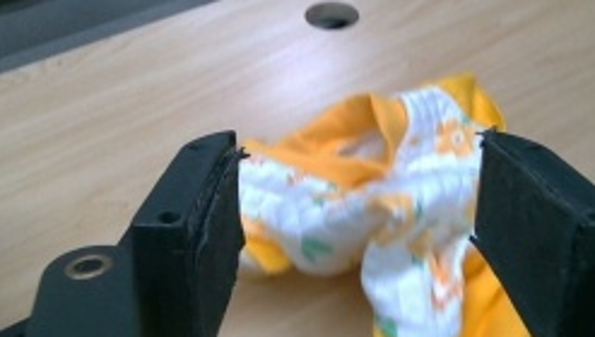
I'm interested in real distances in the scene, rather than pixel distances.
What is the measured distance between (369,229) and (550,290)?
13.4 centimetres

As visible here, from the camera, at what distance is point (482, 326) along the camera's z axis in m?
0.223

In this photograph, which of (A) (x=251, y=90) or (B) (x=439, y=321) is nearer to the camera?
(B) (x=439, y=321)

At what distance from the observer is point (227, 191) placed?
0.091 m

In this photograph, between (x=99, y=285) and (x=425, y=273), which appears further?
(x=425, y=273)

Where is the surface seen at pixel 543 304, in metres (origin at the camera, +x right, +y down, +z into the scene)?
(0.037, 0.020, 0.079)

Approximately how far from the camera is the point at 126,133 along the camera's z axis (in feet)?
1.198

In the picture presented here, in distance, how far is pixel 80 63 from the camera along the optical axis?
42.4cm

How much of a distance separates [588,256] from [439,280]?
0.476ft

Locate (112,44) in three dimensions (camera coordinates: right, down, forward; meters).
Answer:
(-0.157, -0.106, 0.441)

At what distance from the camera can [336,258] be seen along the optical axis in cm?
23.0

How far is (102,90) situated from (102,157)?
7.4 cm

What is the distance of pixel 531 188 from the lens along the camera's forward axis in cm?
8.1

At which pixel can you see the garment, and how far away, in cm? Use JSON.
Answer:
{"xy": [386, 203], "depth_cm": 20.5}

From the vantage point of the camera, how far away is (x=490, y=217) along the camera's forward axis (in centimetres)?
9.6

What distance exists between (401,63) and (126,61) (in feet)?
0.730

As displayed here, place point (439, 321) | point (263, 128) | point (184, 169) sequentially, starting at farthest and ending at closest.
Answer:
1. point (263, 128)
2. point (439, 321)
3. point (184, 169)

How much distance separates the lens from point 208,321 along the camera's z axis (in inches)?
3.17
